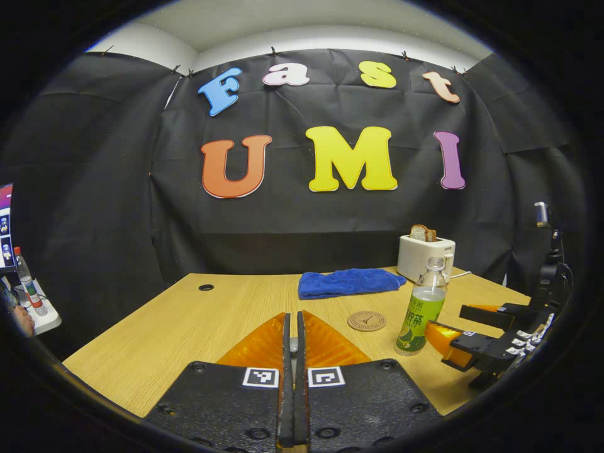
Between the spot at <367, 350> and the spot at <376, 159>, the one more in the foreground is the spot at <367, 350>.
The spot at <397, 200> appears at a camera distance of 69.2 centimeters.
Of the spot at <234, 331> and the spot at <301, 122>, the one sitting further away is the spot at <301, 122>.
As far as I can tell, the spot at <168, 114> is 71.8 centimeters from the camera.
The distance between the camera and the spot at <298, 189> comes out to 72.7 centimeters.
